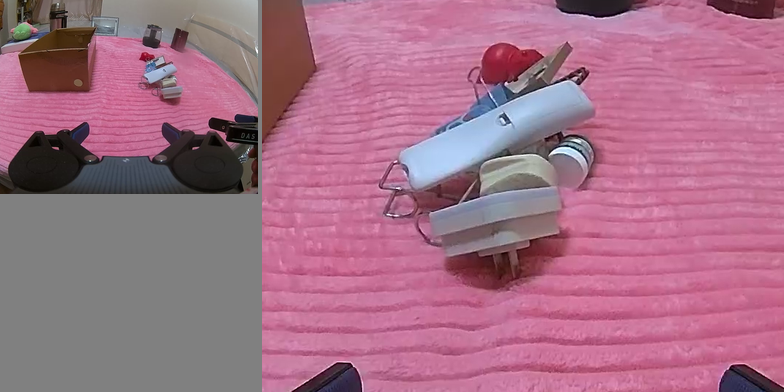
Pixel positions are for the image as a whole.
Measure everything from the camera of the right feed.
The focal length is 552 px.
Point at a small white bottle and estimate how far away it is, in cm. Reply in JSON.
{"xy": [574, 162], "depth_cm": 38.3}
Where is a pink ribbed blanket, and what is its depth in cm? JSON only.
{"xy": [763, 201], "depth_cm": 38.2}
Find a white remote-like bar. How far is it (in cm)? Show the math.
Position in the image: (499, 144)
Edges: (404, 173), (587, 96)
Apparent span = √((587 - 404)² + (173 - 96)²) = 199 px
True span ≈ 14.3 cm
Distance = focal length · true span / apparent span = 552 · 14.3 / 199 = 39.7 cm
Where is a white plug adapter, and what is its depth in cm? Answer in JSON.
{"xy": [500, 224], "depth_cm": 30.3}
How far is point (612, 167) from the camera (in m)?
0.416
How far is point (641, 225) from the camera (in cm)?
36.3
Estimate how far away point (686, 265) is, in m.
0.331
